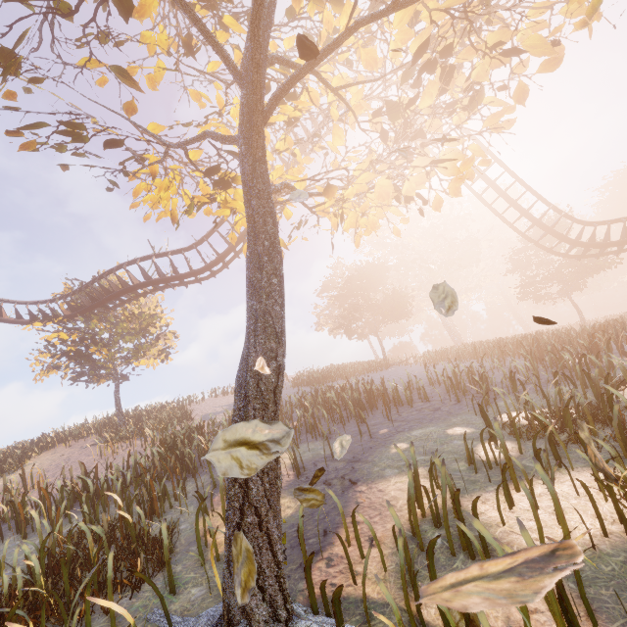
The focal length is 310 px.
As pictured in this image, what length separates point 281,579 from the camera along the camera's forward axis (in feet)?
9.60

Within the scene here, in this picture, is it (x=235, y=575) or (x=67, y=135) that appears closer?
(x=235, y=575)

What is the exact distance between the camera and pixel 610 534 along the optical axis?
3.56m

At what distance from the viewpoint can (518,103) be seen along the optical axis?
17.1 feet

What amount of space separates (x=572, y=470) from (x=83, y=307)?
81.6ft

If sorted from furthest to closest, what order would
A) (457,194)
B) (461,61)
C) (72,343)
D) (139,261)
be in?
(72,343) > (139,261) > (457,194) > (461,61)

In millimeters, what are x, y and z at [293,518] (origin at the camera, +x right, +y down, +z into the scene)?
(-365, 3729, 5695)

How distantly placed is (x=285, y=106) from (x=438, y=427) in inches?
341

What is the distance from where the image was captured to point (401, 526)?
11.3 ft

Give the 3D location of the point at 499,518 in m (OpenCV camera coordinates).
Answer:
(2.55, 2.82, 4.30)

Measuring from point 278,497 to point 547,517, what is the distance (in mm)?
3634

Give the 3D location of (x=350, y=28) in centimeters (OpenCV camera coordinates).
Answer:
(42, -323, 355)

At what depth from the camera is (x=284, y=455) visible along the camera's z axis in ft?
31.9

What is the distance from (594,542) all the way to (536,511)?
641 mm

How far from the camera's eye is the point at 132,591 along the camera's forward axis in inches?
180

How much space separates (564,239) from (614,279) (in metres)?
81.7

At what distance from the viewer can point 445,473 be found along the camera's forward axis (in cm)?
403

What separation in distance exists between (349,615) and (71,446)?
25270 millimetres

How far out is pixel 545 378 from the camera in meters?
10.8

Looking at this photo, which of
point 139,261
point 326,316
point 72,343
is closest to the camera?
point 139,261

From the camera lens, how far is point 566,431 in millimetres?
6492

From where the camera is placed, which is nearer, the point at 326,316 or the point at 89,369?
the point at 89,369

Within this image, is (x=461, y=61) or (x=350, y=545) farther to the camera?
(x=461, y=61)
